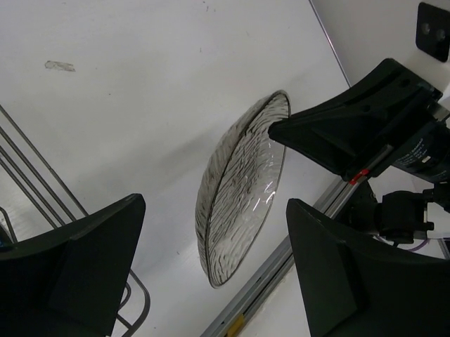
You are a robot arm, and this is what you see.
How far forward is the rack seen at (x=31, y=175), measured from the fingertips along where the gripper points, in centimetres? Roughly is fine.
10 cm
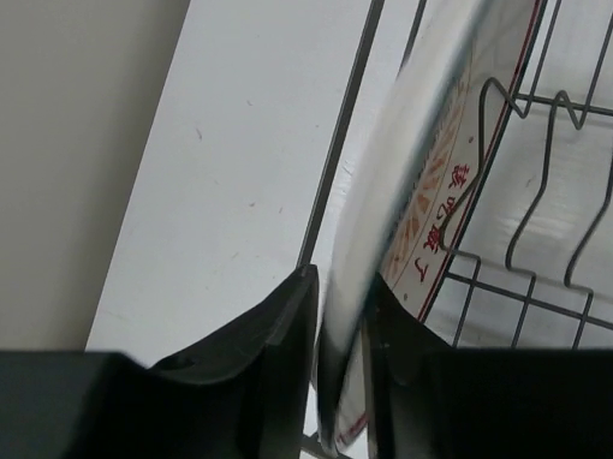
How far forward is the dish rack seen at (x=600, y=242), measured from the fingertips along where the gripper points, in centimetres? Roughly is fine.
8 cm
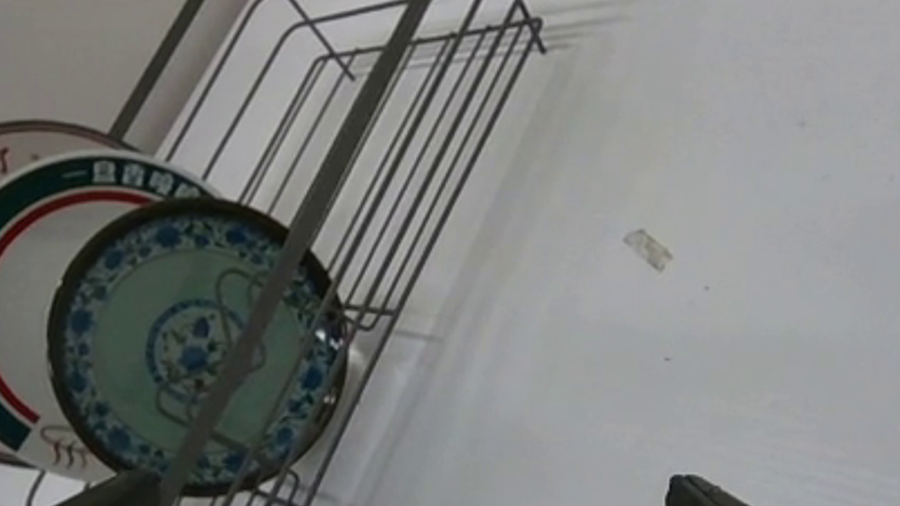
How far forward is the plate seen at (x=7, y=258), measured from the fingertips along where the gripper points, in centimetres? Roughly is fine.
26 cm
